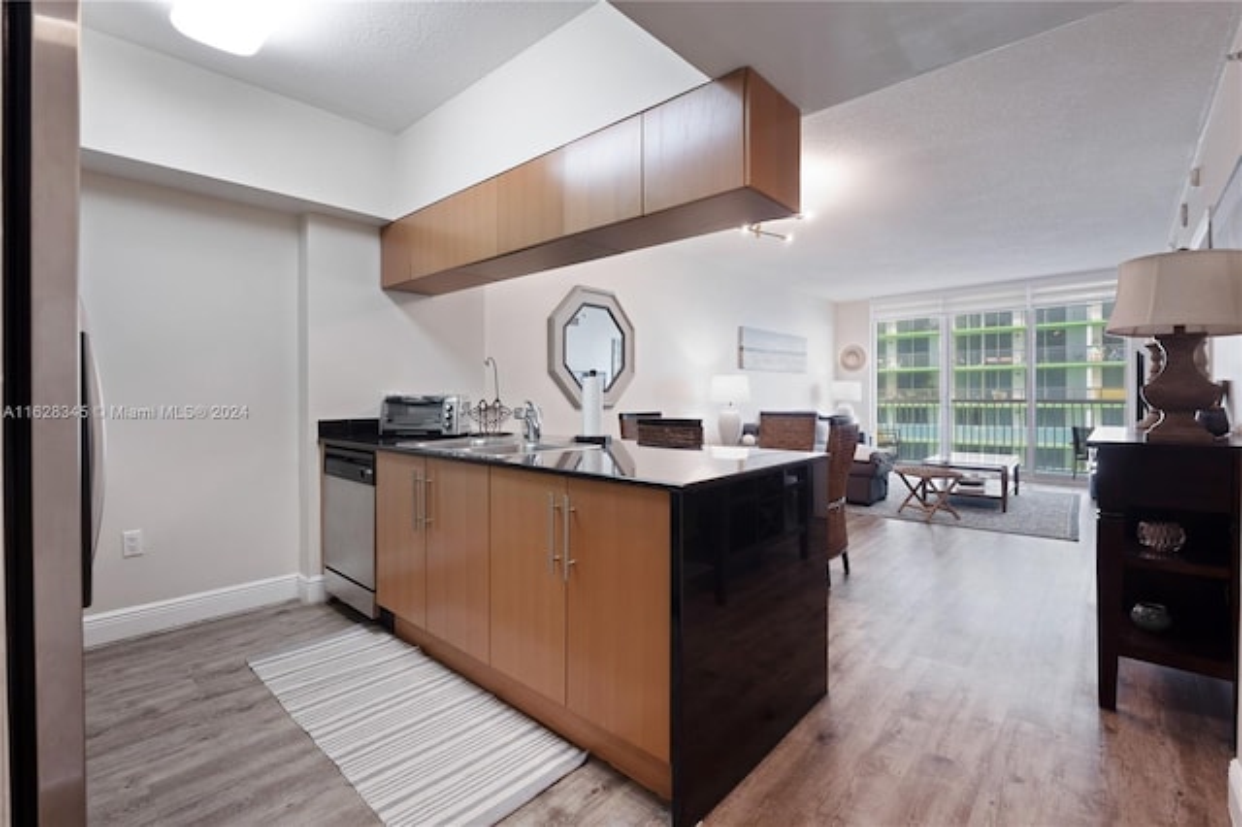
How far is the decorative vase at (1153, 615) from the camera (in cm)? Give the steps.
Endpoints: (1129, 613), (1172, 621)
Real span ≈ 15.7 cm
Span in pixels = √((1172 - 1129)² + (621 - 613)²) = 44 px
Focal length ≈ 580 px
Distance from the camera = focal length × real span / span in pixels = 580 × 15.7 / 44 = 207.0 cm
